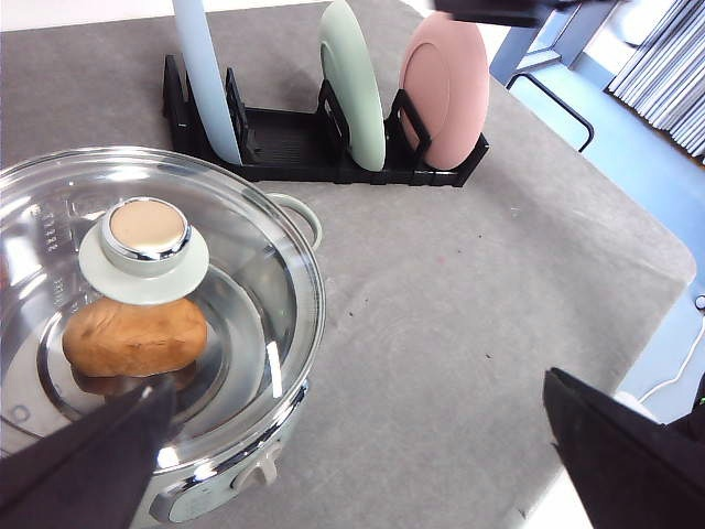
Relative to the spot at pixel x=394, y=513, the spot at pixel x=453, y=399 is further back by 3.5 inches.
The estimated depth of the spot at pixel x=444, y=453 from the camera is 18.8 inches.
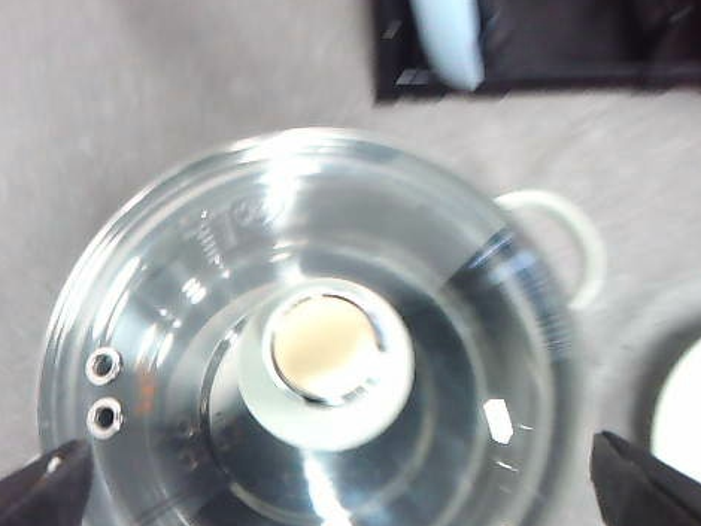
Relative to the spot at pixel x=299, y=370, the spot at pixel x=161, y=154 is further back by 9.7 inches.
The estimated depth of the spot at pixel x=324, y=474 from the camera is 15.3 inches.
